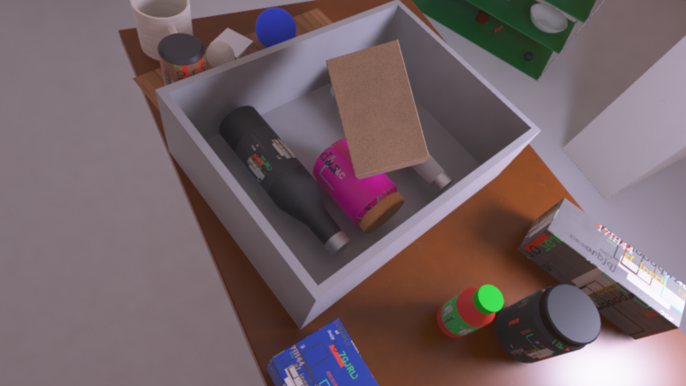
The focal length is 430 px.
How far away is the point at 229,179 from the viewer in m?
0.450

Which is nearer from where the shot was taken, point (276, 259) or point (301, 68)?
point (276, 259)

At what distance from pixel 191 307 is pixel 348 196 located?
0.843 metres

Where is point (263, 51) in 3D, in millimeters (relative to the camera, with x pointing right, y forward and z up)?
(-103, 554, 183)

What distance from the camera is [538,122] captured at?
188.8 centimetres

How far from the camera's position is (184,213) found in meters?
1.332

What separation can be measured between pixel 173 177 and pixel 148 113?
0.277m

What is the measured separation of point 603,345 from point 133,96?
153.2 cm

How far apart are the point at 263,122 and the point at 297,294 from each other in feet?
0.805

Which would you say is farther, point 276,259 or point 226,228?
point 226,228

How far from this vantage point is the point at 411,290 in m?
0.561

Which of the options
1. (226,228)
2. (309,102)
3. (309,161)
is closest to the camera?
(226,228)

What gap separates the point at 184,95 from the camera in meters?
0.510

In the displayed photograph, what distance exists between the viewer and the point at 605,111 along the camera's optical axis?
161.8cm

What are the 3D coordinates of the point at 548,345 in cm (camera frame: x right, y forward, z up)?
(22.9, 47.3, -17.0)

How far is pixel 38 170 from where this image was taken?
1.303 meters

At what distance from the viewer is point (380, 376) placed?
0.499 metres

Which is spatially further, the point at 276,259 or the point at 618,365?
the point at 618,365

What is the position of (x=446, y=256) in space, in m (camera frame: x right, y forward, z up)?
(0.144, 0.597, -0.089)

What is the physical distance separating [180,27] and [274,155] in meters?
0.259

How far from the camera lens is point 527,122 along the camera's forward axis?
59.2cm

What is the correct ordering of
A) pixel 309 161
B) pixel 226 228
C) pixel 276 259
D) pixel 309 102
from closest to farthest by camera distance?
1. pixel 276 259
2. pixel 226 228
3. pixel 309 161
4. pixel 309 102

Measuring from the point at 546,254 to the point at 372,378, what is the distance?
0.320 m
